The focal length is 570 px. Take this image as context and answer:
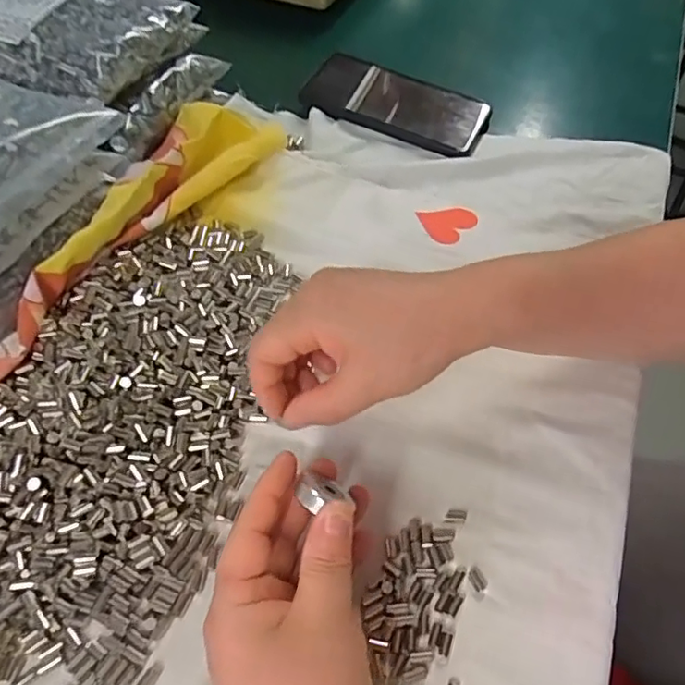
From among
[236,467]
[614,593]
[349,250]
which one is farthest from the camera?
[349,250]

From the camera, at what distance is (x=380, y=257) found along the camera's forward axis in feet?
1.402

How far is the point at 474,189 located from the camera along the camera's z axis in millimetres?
459

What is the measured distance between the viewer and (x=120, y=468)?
12.54 inches

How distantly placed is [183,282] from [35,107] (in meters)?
0.129

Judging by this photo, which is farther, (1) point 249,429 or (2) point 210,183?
(2) point 210,183

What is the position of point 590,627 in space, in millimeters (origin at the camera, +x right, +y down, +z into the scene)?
(126, 144, 270)

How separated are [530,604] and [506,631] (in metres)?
0.019

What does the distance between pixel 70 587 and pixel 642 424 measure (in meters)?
0.472

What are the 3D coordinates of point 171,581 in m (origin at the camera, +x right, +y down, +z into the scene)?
(-0.084, 0.121, 0.297)

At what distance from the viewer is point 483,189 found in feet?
1.504

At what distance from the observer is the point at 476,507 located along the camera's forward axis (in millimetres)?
311

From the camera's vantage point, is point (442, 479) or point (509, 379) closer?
point (442, 479)

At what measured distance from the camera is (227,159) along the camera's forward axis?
44.8cm

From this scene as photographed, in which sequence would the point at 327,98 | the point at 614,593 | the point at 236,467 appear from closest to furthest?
the point at 614,593
the point at 236,467
the point at 327,98

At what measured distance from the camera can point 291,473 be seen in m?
0.263

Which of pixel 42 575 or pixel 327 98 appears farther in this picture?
pixel 327 98

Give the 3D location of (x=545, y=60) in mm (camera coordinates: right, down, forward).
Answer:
(228, -310, 622)

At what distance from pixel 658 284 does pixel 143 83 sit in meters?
0.394

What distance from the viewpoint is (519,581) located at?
285 millimetres

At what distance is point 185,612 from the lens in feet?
0.950

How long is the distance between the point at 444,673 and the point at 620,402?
190 millimetres

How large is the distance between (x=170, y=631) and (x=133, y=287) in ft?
0.703
